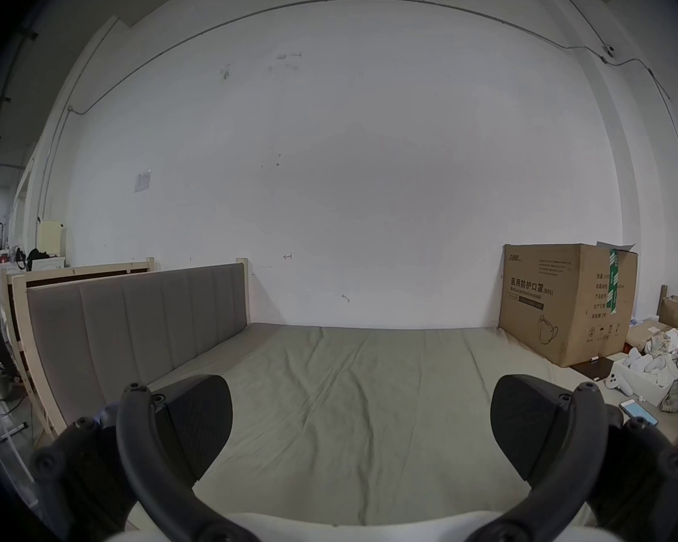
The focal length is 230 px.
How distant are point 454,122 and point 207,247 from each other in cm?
174.9

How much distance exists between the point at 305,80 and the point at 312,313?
152.5 cm

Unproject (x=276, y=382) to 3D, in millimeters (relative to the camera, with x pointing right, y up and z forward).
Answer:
(-211, -364, 701)

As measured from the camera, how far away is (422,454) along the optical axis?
1.234 feet

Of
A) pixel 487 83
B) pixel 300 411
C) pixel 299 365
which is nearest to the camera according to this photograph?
pixel 300 411

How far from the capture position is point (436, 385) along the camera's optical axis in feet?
2.131

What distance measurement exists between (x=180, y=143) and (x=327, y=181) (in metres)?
1.256

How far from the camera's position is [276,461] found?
0.371 metres

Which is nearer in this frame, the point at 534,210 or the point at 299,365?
the point at 299,365

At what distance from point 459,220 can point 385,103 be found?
2.778 ft

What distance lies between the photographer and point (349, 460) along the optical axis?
1.246 ft

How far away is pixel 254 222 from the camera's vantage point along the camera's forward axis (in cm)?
133.0

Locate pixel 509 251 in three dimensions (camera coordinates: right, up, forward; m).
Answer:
(0.977, 0.110, 1.108)

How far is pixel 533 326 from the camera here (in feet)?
2.730

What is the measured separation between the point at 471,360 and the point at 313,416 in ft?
2.145

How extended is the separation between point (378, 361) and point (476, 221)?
949 millimetres

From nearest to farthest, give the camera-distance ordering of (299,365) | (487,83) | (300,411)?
(300,411)
(299,365)
(487,83)

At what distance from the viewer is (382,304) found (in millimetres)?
1273

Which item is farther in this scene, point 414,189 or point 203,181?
point 203,181

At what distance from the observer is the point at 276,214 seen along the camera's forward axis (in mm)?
1311

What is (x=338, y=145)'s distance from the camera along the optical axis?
1234 millimetres

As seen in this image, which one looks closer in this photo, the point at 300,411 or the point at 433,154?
the point at 300,411

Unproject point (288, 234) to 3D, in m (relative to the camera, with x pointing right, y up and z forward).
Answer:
(-0.288, 0.206, 1.311)
